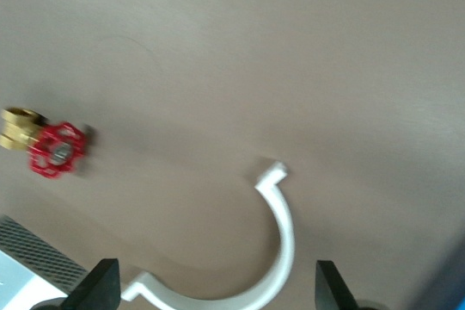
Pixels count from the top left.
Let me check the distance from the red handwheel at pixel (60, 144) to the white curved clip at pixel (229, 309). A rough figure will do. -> Around 21 centimetres.
